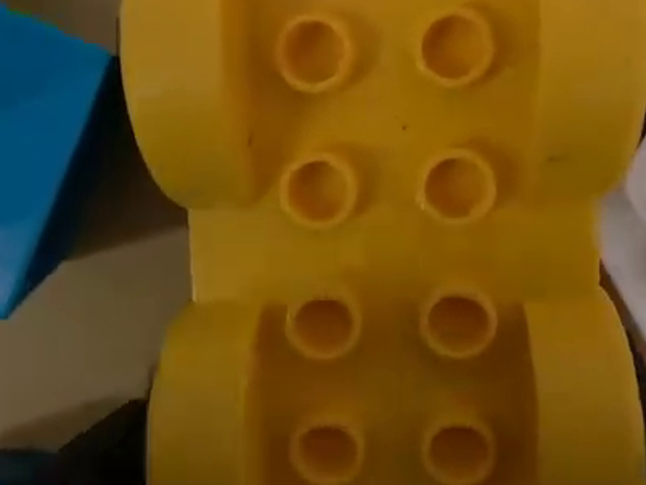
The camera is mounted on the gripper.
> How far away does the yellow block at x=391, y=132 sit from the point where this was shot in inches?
2.8 in
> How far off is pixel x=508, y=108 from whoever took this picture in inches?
2.7 in
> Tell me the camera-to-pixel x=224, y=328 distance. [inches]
2.9 in
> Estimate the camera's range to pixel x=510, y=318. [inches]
2.8 in
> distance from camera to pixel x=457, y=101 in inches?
2.7 in
